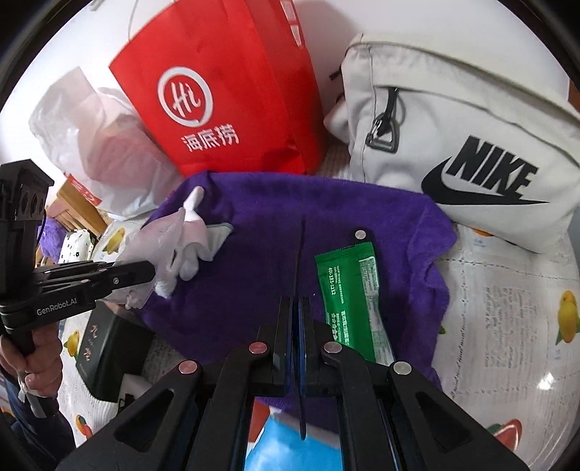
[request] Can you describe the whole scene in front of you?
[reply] A purple cloth is spread on a table with a fruit-patterned cover, and a green packet and a soft white item lie on it. A red paper bag and a pale Nike bag stand behind it, with a crumpled see-through plastic bag to the left. My black gripper reaches in from the bottom, and a hand is holding another black device at the left edge.
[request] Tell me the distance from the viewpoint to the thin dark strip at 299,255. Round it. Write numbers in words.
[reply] Twenty-two centimetres
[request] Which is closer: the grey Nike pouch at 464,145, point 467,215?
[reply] The grey Nike pouch at 464,145
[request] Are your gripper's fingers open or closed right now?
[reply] My gripper is closed, with its fingers together.
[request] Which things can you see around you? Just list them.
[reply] Purple cloth, green packet, soft white item, red paper bag, Nike bag, plastic bag, black box, hand, black handheld device
